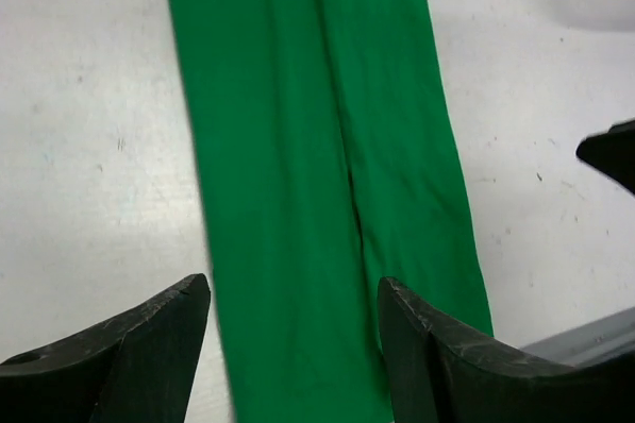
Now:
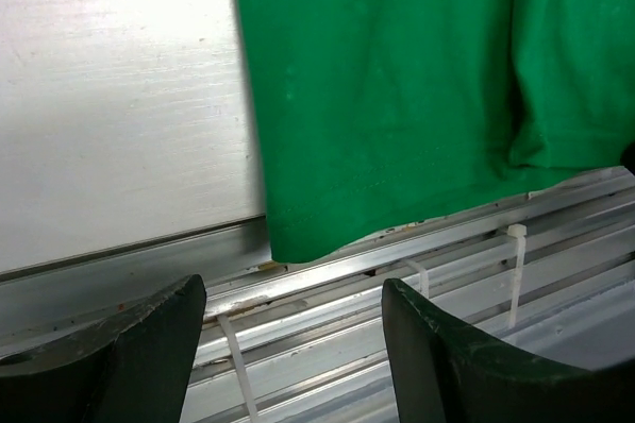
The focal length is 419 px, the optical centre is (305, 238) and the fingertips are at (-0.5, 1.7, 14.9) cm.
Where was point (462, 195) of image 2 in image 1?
[369, 420]
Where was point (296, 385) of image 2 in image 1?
out of view
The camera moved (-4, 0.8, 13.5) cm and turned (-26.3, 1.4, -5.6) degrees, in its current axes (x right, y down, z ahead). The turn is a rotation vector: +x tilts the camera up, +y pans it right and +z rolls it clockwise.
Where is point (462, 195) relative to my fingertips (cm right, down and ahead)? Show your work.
In image 1: (369, 420)
Lens distortion: small
With the camera's turn undone = (369, 420) rotated by (26.3, -1.4, 5.6) degrees = (346, 222)
Parallax in x = 346 - 462 = -116 px
Pixels from centre = 346 - 305 = 41 px
Depth = (focal length · move right - pixels from centre · move ahead) / parallax = (419 · (-4) - 41 · 13.5) / (-116) = (-1676 - 553.5) / (-116) = -2229.5 / (-116) = 19.2 cm
Right of the camera = (x - centre x) · depth / focal length = (462 - 305) · 19.2 / 419 = 7.2 cm
Down from the camera = (y - centre y) · depth / focal length = (195 - 238) · 19.2 / 419 = -2.0 cm
From the fingertips = (right, down, depth) - fingertips = (7.2, -2.0, 19.2) - (-0.5, 1.7, 14.9) = (7.7, -3.7, 4.3) cm
Would closing now pinch that exact spot? no
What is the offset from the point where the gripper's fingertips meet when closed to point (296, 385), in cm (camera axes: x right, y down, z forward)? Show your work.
In image 1: out of view, so can't triangulate
Depth ≈ 20.4 cm
Right of the camera = (x - centre x) · depth / focal length = (296 - 305) · 20.4 / 419 = -0.4 cm
Down from the camera = (y - centre y) · depth / focal length = (385 - 238) · 20.4 / 419 = 7.2 cm
From the fingertips = (right, down, depth) - fingertips = (-0.4, 7.2, 20.4) - (-0.5, 1.7, 14.9) = (0.1, 5.5, 5.5) cm
Would closing now pinch that exact spot? no
